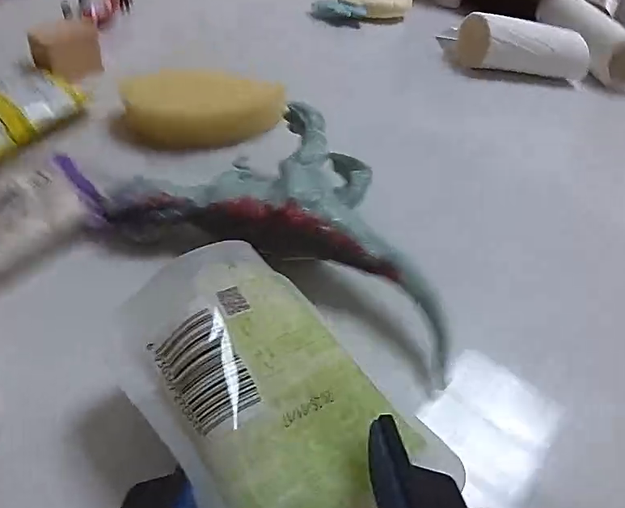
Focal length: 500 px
> What margin of depth does the toy dinosaur located at (290,201) have over point (261,428) in m? Format: JSON
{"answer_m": 0.065}
> What distance is point (122,377) from the camera at in m? Format: JSON
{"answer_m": 0.108}
> i need the depth for point (170,224)
[m] Format: JSON
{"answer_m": 0.178}
> Find a small tan block and give the pixel. Format: JSON
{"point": [66, 48]}
> Measure the yellow snack packet located at (6,112) to point (87,269), straight line. [m] Format: JSON
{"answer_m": 0.122}
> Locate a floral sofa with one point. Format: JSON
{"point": null}
> Find a yellow sponge. Give the pixel, then the depth in m. Format: JSON
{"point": [201, 109], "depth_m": 0.221}
